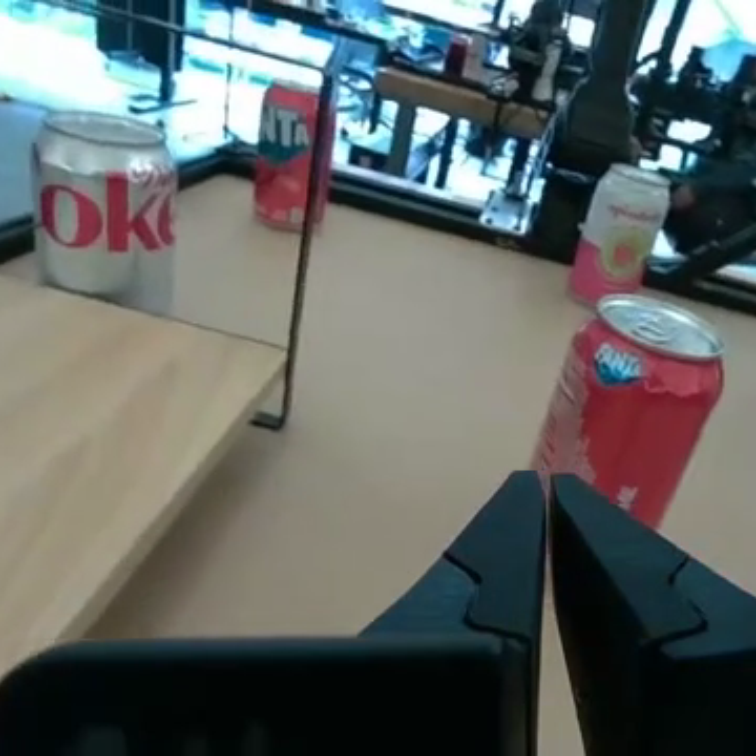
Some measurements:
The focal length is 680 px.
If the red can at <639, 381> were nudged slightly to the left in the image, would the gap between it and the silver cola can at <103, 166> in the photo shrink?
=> Yes
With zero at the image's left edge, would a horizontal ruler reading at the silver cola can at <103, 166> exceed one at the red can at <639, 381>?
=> No
